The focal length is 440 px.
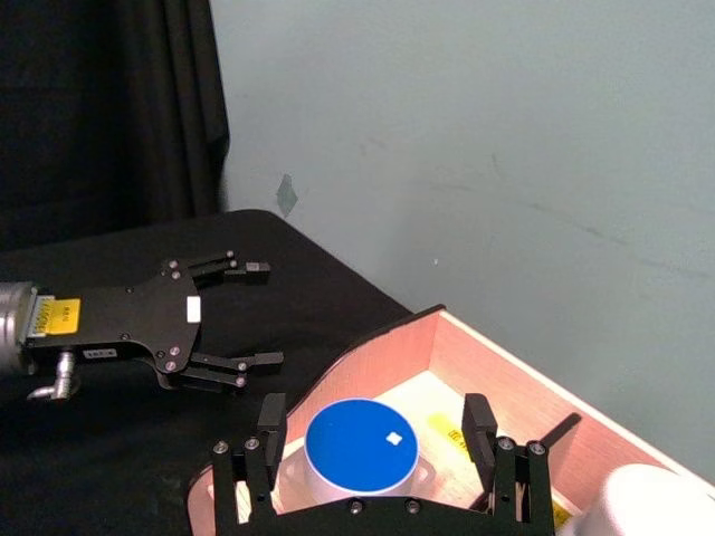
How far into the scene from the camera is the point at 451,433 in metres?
0.285

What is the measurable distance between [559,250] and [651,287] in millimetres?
76

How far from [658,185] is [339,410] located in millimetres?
273

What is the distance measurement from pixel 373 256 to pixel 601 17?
36.5 cm

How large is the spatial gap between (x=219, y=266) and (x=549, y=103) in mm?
293

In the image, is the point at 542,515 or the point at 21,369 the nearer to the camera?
the point at 542,515

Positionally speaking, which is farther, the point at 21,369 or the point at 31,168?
the point at 31,168

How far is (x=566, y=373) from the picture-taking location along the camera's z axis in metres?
0.405

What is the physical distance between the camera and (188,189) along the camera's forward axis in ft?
2.945

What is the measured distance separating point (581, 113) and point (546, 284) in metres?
0.148

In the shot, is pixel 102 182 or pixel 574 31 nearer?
pixel 574 31

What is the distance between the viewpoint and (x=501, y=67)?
1.258 feet

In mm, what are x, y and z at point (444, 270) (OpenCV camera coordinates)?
(102, 3, 501)

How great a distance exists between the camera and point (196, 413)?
1.271ft

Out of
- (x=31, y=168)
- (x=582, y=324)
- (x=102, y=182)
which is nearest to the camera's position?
(x=582, y=324)

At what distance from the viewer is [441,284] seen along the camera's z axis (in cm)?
51.0

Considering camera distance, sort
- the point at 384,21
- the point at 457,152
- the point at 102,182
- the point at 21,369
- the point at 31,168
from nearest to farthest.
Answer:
the point at 21,369
the point at 457,152
the point at 384,21
the point at 31,168
the point at 102,182

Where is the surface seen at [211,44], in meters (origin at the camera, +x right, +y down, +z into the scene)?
(-0.265, -0.418, 0.813)

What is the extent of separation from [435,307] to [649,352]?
18.0 centimetres

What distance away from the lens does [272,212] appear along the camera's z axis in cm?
80.3

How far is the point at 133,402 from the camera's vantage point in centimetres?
39.2

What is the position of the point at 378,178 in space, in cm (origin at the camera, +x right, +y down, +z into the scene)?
(3.0, -11.4, 55.4)

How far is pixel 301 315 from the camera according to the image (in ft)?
1.747
